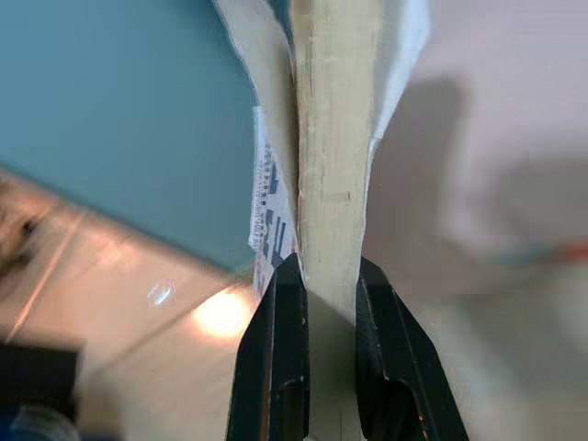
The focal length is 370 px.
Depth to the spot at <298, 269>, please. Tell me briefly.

The depth of the spot at <298, 269> is 8.4 centimeters.

